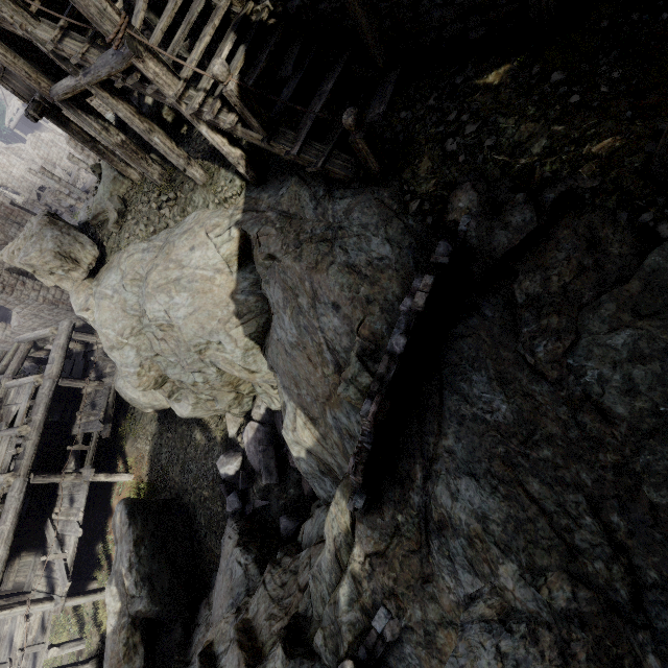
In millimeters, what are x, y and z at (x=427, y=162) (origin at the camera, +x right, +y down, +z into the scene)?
(1474, -2709, 5270)

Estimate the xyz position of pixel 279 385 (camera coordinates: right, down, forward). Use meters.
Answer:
(-1.24, 1.17, 7.54)

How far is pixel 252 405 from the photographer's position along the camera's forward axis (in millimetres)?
11836

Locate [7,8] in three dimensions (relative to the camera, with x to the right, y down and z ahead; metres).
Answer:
(-5.57, -5.55, 5.70)

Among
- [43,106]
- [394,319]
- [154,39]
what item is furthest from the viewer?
[43,106]

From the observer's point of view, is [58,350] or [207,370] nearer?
[207,370]

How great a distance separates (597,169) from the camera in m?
3.97

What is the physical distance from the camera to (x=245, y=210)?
7.87 meters

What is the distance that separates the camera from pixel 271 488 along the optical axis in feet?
33.5

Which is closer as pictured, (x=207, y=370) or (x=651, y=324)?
(x=651, y=324)

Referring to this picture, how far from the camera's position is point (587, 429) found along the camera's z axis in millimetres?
3240

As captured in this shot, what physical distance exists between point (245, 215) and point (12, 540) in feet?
51.4

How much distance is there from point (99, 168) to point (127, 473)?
14139mm

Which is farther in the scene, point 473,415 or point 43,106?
point 43,106

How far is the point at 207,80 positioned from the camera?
19.3 feet

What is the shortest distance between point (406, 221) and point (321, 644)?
5952 mm

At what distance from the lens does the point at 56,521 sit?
583 inches

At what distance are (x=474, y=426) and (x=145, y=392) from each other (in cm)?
1542

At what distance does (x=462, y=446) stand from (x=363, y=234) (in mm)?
3581

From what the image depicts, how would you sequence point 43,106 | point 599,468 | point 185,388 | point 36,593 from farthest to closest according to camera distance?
point 36,593
point 185,388
point 43,106
point 599,468

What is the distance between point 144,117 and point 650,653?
36.8 feet

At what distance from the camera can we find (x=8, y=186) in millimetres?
43750

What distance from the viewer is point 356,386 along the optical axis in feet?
15.7
